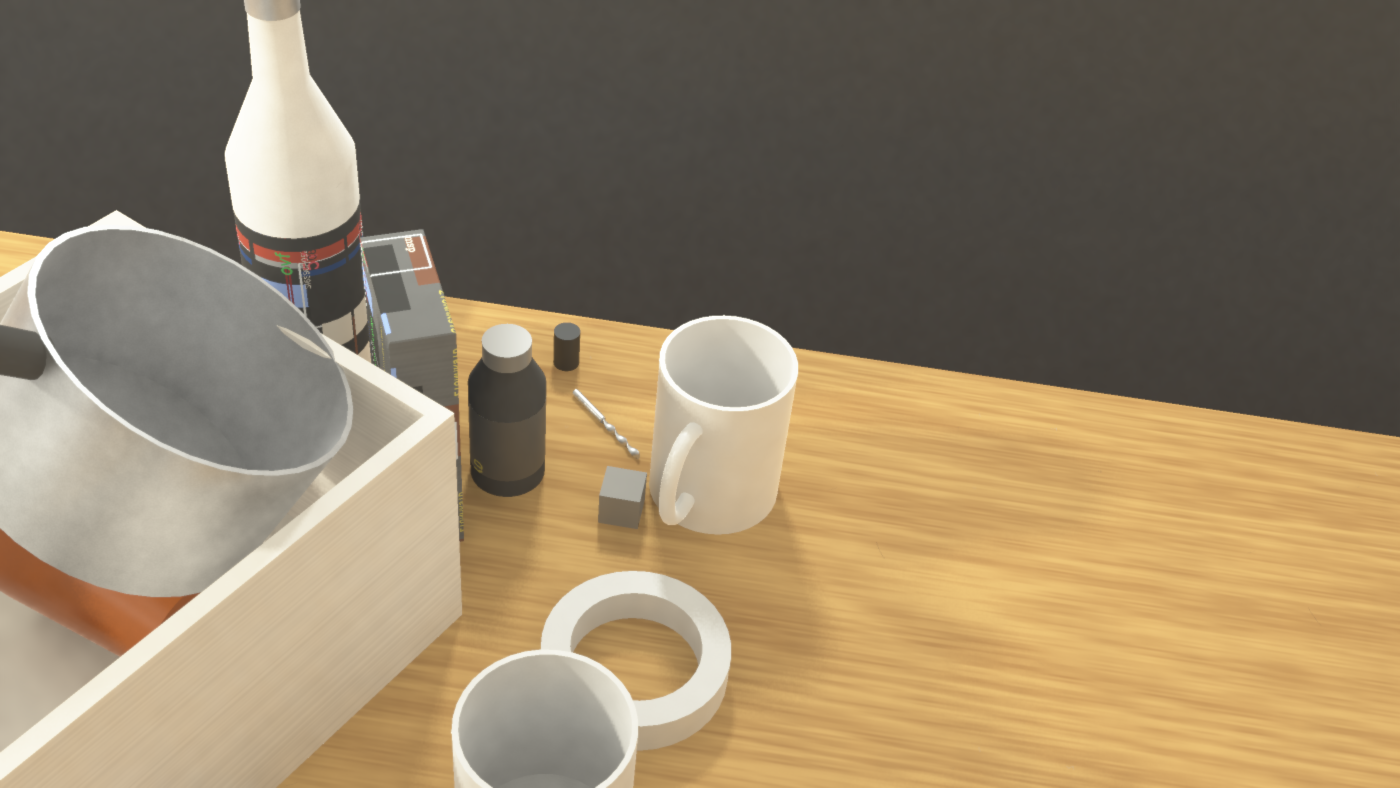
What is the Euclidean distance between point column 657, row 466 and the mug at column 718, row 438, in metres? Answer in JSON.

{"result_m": 0.068}

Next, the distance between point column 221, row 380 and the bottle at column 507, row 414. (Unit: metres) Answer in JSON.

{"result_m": 0.170}

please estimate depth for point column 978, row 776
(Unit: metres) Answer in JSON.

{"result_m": 0.884}

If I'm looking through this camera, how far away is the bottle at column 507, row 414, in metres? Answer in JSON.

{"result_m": 0.953}

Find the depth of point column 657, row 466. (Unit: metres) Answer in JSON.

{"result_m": 0.989}

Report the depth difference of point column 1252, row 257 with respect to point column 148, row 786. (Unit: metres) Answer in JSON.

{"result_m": 0.584}

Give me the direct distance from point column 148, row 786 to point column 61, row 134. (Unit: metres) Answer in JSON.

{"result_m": 0.839}

